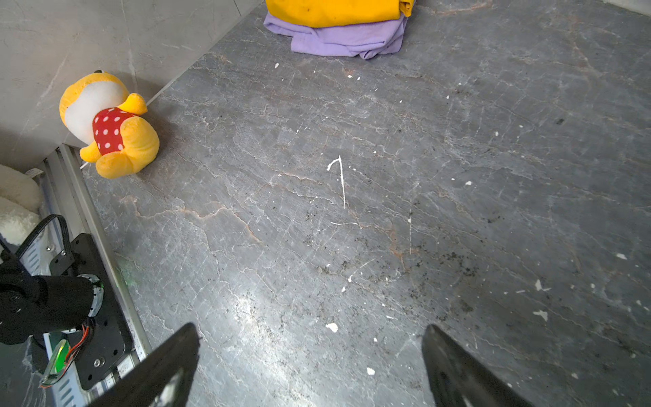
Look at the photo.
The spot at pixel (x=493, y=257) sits 23.5 cm from the camera.
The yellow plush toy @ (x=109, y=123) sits 33.7 cm from the camera.
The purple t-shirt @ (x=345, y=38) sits 33.3 cm from the camera.
